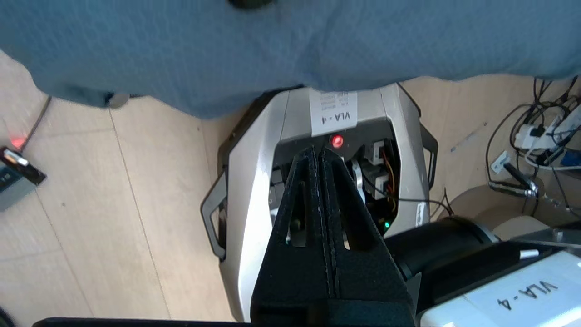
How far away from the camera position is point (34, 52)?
0.177 meters

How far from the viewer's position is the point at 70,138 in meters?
0.669

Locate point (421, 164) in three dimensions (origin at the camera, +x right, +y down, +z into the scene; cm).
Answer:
(31.8, -0.7, 71.4)

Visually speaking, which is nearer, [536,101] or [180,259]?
[180,259]

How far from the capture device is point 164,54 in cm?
18.4

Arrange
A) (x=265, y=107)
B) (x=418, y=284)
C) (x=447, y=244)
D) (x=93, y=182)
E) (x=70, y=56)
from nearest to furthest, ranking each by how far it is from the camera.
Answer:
(x=70, y=56) < (x=418, y=284) < (x=447, y=244) < (x=265, y=107) < (x=93, y=182)

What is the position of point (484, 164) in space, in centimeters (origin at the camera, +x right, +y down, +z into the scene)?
(77.6, -0.9, 117.1)

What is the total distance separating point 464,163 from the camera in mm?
1132

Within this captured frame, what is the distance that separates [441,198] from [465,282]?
0.975 meters

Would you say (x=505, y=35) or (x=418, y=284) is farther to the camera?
(x=418, y=284)

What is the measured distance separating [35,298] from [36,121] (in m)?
0.508

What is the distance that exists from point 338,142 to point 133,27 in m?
0.470

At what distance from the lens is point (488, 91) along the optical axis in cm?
102.5

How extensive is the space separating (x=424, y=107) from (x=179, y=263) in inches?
36.24

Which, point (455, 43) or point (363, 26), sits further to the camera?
point (455, 43)

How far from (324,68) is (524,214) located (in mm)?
1586

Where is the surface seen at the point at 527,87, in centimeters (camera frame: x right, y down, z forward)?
(87.5, -29.1, 107.7)

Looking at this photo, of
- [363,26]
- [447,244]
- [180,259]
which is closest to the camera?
[363,26]

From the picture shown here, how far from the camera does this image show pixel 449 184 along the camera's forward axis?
115.4 cm

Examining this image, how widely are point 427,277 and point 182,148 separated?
2.089ft

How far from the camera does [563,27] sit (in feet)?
0.854

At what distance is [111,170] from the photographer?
72.5cm

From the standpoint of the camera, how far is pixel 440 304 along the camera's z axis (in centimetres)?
27.9
